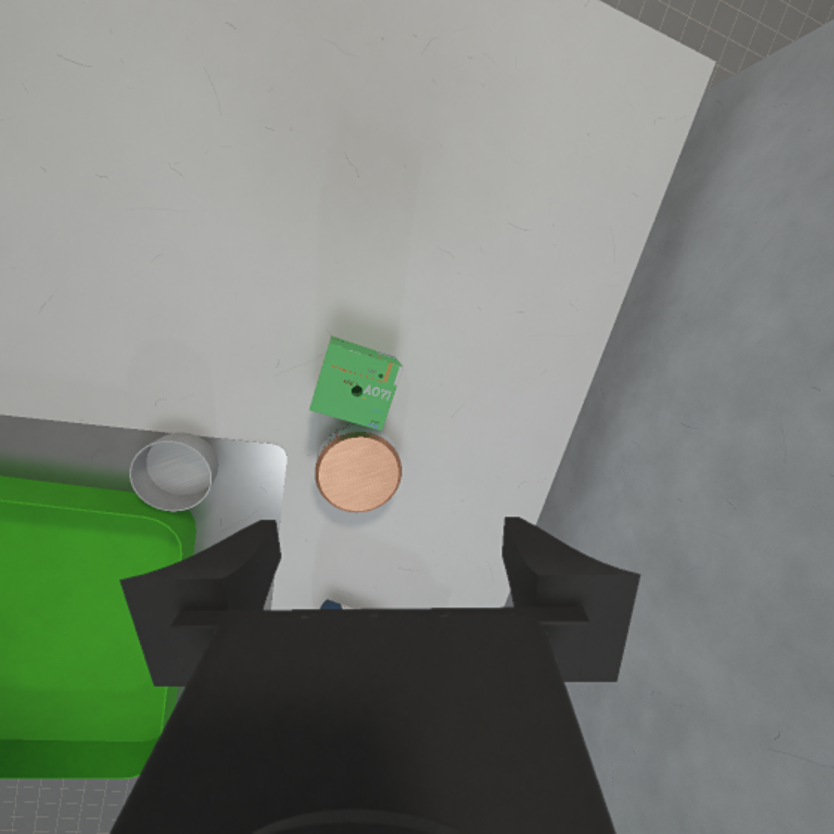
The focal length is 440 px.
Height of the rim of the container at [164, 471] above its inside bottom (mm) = 27 mm
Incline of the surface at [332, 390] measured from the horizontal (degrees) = 0°
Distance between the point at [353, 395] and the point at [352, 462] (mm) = 77 mm
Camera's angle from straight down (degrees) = 18°
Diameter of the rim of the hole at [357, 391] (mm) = 10 mm
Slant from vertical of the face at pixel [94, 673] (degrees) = 90°
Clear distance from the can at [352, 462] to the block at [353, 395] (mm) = 14 mm
